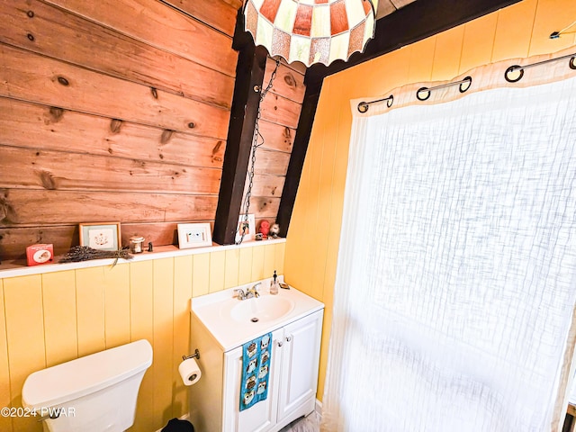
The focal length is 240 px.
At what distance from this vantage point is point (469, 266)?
1072mm

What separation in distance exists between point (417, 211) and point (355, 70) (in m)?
0.94

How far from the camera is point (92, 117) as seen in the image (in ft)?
3.62

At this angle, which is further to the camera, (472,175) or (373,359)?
(373,359)

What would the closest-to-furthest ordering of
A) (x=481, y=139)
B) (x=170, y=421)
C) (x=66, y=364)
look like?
(x=481, y=139) < (x=66, y=364) < (x=170, y=421)

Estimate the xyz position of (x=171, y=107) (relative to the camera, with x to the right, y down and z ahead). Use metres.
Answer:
(-0.60, -0.56, 1.25)

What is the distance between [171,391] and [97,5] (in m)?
2.13

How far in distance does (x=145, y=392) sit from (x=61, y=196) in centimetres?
127

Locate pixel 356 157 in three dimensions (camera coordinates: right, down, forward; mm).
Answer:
(405, -341, 1429)

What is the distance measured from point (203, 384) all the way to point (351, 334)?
97 centimetres

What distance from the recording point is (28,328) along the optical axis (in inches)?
45.5

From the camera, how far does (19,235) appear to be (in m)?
1.16

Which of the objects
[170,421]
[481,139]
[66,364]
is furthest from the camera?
[170,421]

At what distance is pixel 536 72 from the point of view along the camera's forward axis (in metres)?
0.87

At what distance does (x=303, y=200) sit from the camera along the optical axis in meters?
1.92

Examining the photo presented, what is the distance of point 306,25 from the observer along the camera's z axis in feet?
2.45

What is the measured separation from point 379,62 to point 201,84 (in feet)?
3.27

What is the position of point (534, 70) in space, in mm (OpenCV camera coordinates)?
(888, -525, 877)

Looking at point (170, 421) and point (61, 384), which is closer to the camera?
point (61, 384)

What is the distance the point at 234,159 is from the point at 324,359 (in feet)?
5.20

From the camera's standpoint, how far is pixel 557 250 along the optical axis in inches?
34.8

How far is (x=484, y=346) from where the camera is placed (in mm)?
1062

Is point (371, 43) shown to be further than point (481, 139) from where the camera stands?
Yes
